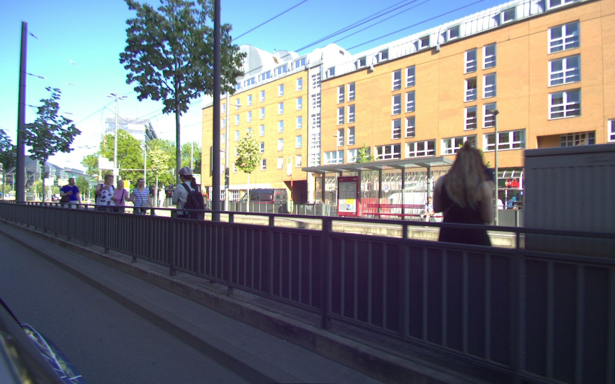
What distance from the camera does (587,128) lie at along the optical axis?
1001 inches

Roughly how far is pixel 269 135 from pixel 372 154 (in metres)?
19.0

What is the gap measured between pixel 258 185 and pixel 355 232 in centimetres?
4037

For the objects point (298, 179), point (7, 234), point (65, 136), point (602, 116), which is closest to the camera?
point (7, 234)

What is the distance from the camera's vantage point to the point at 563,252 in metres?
8.61

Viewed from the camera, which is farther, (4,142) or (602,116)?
(602,116)

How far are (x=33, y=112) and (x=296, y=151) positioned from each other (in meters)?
35.0

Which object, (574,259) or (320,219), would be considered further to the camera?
(320,219)

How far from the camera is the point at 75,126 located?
15035mm

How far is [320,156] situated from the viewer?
4372 centimetres

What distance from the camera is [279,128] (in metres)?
49.9

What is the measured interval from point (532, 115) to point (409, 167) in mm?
20618

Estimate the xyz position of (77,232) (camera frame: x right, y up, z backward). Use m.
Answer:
(-5.51, -0.99, -7.81)

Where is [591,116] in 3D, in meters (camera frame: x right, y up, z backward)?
(22.86, 5.69, -25.28)

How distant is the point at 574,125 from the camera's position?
1023 inches

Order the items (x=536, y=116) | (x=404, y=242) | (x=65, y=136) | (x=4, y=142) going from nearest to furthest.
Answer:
1. (x=404, y=242)
2. (x=65, y=136)
3. (x=4, y=142)
4. (x=536, y=116)

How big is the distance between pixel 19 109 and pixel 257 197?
17.2 m

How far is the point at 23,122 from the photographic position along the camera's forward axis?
51.2 feet

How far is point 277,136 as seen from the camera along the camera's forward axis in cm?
4965

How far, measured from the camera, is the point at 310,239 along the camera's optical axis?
11.3 metres

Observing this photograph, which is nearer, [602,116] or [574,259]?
[574,259]

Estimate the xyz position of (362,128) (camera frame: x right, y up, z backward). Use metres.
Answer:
(7.36, 7.53, -39.43)

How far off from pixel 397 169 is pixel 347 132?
2641 centimetres
